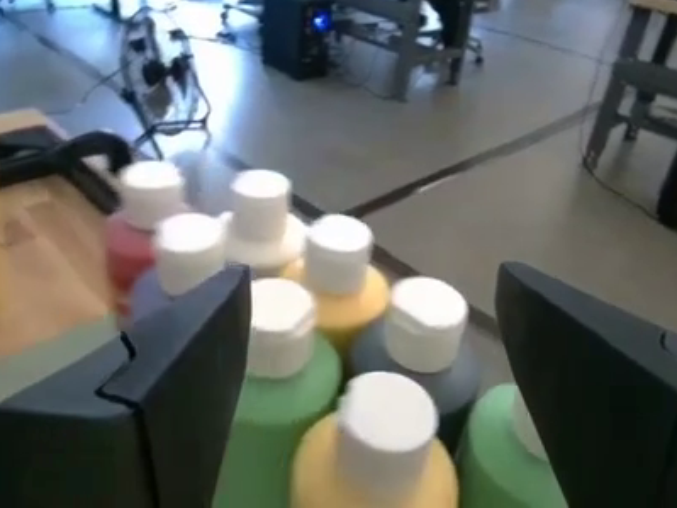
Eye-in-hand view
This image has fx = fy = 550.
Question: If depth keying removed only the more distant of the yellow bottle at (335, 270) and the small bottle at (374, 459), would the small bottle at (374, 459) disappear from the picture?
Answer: no

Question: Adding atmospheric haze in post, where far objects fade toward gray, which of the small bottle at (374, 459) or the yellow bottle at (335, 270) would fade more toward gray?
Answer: the yellow bottle

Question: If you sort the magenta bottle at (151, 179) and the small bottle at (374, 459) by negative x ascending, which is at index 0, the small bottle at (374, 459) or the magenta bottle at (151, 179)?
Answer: the small bottle

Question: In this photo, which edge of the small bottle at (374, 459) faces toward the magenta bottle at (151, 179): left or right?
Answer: left

